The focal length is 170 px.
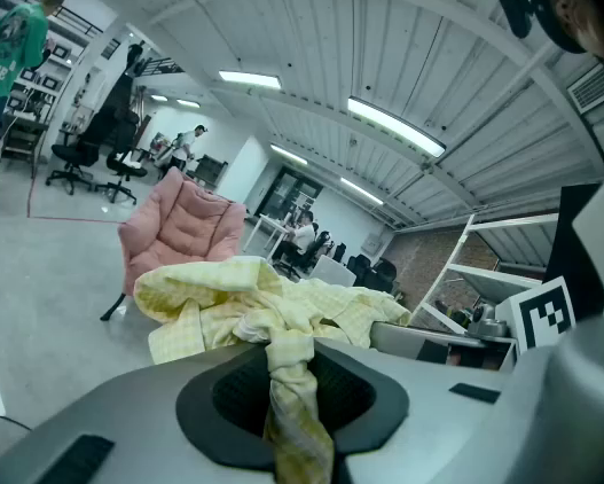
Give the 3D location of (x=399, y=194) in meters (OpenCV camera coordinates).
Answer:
(2.374, -1.175, 3.927)

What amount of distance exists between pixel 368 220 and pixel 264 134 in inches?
151.02

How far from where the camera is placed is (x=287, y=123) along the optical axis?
3.719m

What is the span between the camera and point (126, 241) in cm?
54.5

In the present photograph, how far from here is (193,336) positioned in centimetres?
9.6

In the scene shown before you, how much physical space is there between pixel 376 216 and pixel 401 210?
72.9 cm

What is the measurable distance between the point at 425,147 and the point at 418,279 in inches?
86.82

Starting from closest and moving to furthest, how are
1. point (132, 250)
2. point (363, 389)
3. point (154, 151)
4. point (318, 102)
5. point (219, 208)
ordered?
point (363, 389)
point (132, 250)
point (219, 208)
point (318, 102)
point (154, 151)

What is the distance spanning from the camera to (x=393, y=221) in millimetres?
4762

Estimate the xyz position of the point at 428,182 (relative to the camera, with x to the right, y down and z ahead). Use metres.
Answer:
(2.316, -1.104, 2.776)

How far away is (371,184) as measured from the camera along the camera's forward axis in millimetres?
4341

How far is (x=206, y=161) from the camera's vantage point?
156.04 inches

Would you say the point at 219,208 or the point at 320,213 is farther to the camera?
the point at 320,213

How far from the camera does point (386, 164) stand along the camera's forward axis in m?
3.152

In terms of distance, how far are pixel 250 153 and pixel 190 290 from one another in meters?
5.116

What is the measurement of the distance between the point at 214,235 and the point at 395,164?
3.322 m

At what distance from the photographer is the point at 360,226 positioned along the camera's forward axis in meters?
4.840

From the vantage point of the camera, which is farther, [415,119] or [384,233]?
[384,233]

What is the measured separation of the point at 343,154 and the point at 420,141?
7.888 ft

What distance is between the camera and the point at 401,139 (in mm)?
2249

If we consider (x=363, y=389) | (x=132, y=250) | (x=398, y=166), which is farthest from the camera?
(x=398, y=166)

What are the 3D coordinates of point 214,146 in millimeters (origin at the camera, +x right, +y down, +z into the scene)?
(-2264, -2592, 3998)

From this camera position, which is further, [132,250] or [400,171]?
[400,171]
